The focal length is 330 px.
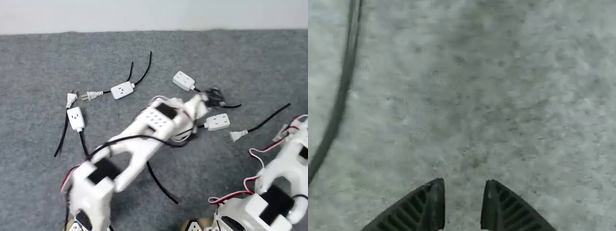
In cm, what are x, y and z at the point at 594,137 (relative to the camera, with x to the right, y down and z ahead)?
(6.8, 1.1, 16.4)

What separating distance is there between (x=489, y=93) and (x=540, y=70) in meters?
0.028

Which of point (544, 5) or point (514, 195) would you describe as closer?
point (514, 195)

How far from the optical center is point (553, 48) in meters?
0.166

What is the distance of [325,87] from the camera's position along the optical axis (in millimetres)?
169

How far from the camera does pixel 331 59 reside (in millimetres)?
169

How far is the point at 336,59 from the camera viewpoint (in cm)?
16.9

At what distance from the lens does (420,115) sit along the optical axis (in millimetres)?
167

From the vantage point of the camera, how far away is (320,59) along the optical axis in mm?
169

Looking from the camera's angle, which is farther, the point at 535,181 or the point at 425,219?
the point at 535,181

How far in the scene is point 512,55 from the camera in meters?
0.166

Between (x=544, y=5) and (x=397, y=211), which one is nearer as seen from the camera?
(x=397, y=211)

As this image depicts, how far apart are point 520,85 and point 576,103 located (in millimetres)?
30

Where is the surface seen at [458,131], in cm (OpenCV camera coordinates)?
(-0.2, 0.8, 16.6)

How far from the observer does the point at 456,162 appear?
0.165 meters

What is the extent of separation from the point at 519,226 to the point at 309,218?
0.118 meters

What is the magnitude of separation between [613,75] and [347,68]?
0.439 feet

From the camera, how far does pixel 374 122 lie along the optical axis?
167 millimetres

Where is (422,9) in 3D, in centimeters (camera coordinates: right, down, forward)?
(-2.0, -5.3, 16.8)

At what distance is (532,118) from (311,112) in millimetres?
112

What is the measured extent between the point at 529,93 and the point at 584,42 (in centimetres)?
3.7
